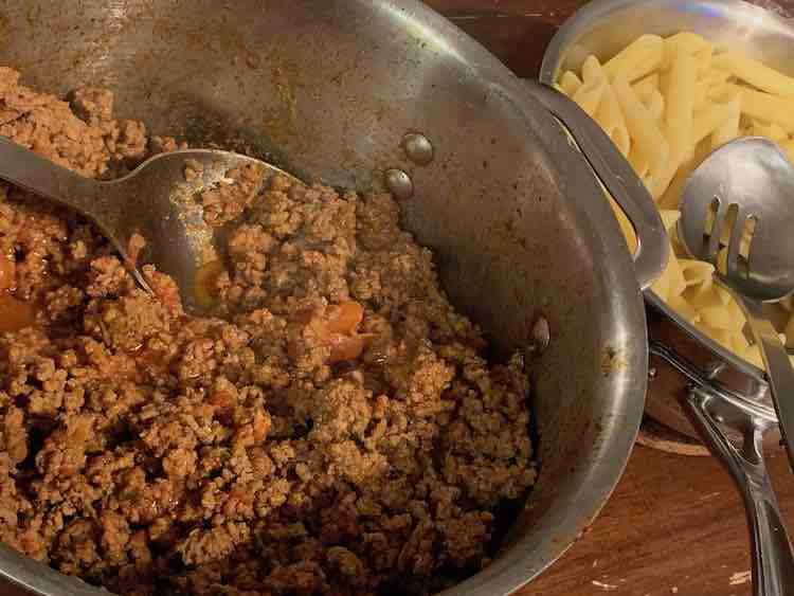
Say the depth of the pan handle at [613, 180]. (Unit: centimeters) Just the number.
57.0
